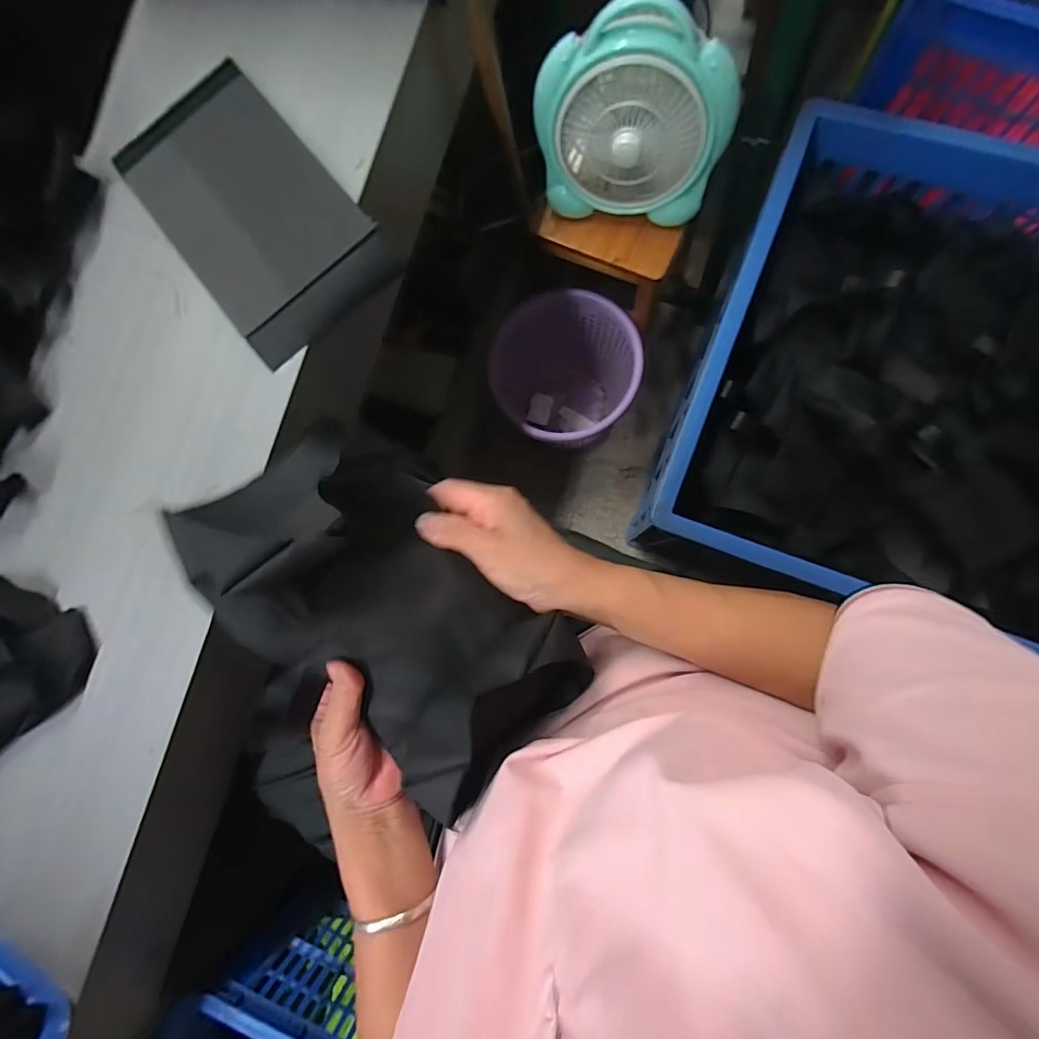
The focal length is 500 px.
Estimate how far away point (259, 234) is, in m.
0.448
